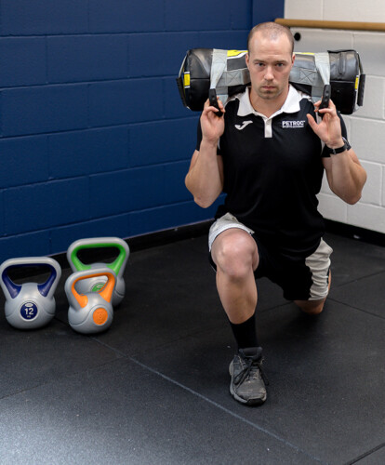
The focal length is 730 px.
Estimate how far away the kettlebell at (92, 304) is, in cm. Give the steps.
Edges: (90, 269), (90, 334)
Real size ≈ 26.0 cm
Apparent size = 334 − 269 = 65 px
Distance = focal length × real size / apparent size = 730 × 26.0 / 65 = 292.0 cm
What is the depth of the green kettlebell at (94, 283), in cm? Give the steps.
Edges: (113, 237), (113, 306)
Real size ≈ 30.2 cm
Apparent size = 306 − 237 = 69 px
Distance = focal length × real size / apparent size = 730 × 30.2 / 69 = 319.5 cm
